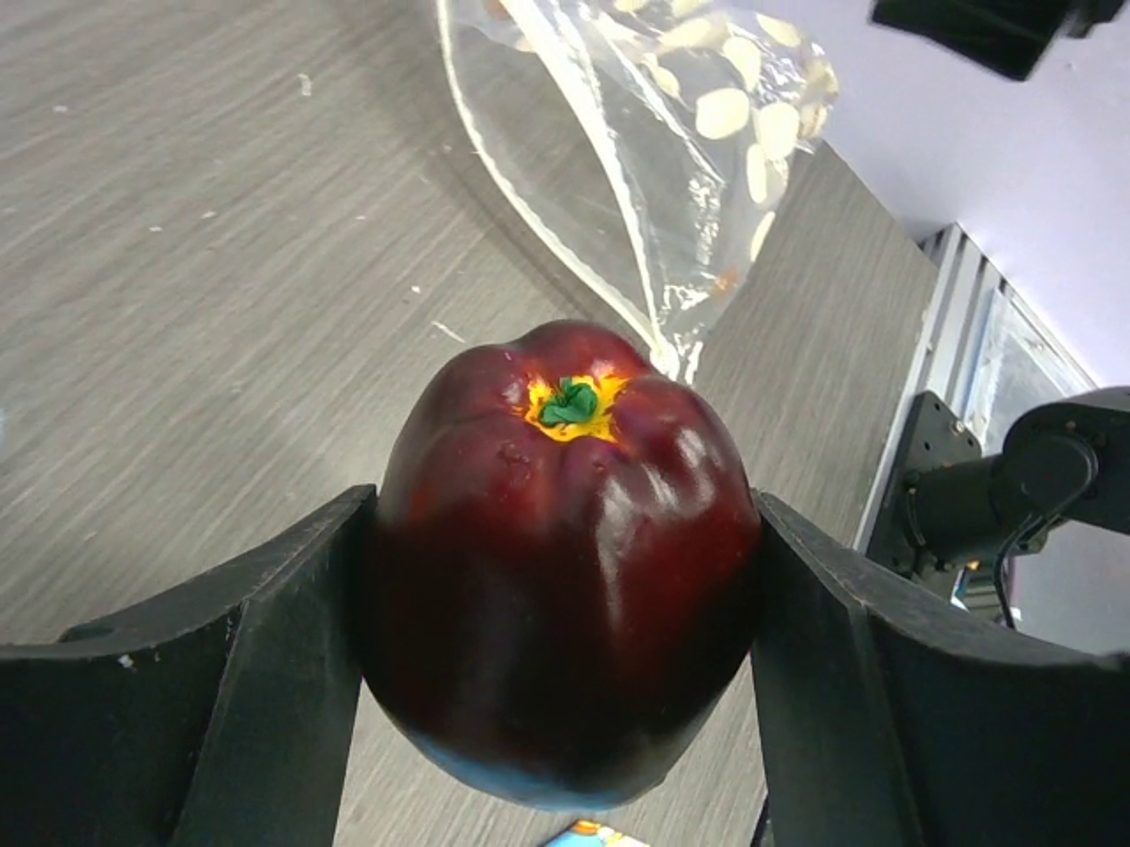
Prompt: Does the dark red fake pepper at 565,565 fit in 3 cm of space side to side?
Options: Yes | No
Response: No

